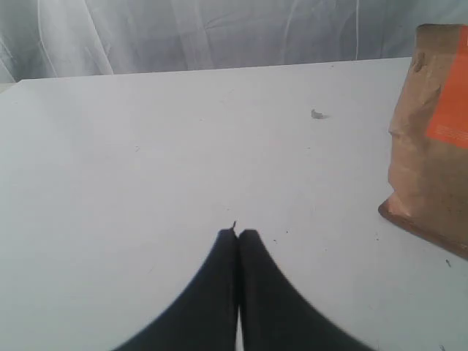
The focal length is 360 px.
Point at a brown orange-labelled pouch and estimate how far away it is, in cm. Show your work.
Pixel: (428, 172)
Endpoints: (423, 25), (423, 237)
Size in the image = 237 - 25 = 212 px
Real size: about 17.5 cm
Depth = focal length * real size / size in the image = 360 * 17.5 / 212 = 29.7 cm
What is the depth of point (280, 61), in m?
0.787
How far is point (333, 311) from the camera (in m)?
0.267
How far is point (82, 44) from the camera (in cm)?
83.1
